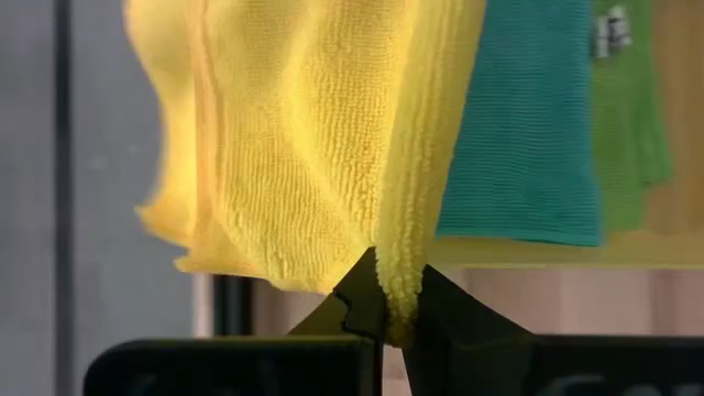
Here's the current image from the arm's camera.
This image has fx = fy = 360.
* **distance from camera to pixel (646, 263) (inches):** 8
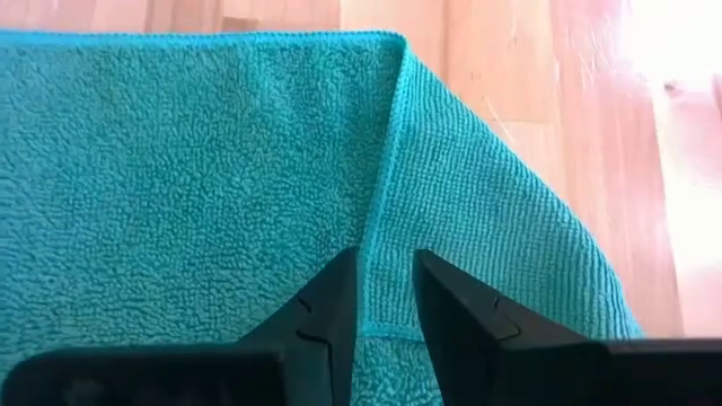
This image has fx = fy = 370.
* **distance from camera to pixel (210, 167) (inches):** 5
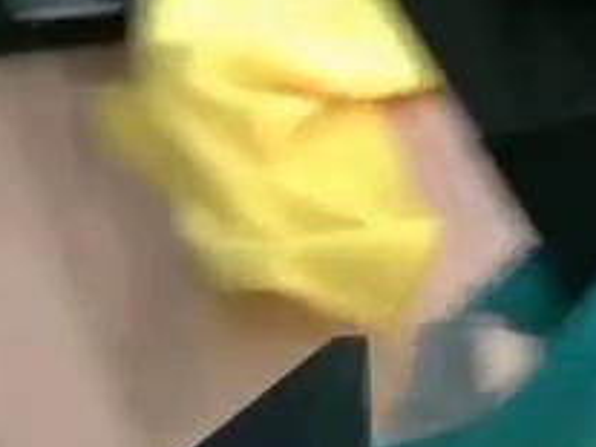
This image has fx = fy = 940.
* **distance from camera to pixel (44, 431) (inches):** 15
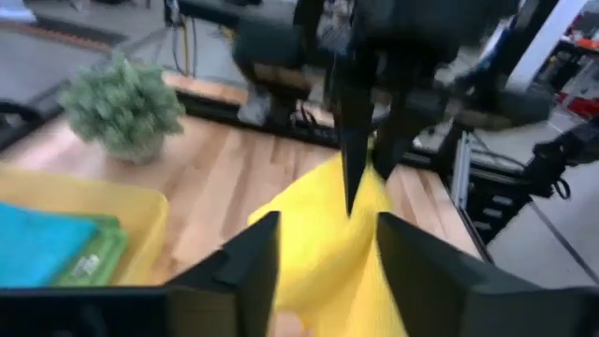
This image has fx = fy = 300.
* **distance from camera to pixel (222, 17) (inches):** 32
